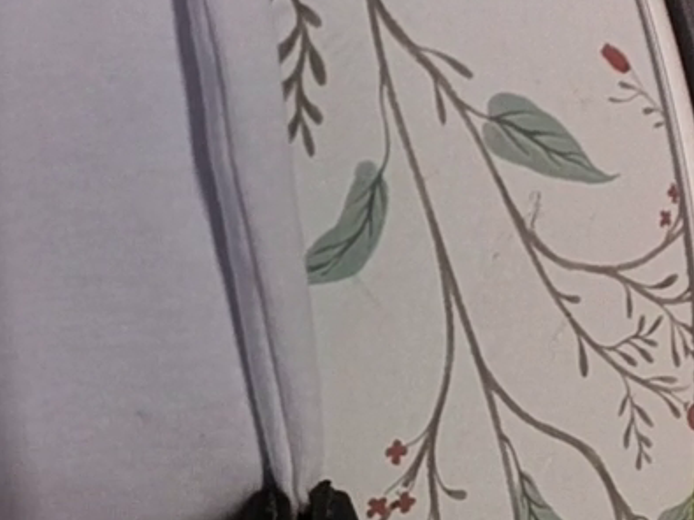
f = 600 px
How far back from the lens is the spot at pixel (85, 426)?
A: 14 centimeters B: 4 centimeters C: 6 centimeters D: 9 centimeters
D

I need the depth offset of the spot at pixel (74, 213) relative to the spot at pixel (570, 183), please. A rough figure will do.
-3 centimeters

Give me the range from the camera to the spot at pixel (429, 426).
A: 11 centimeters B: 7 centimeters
A

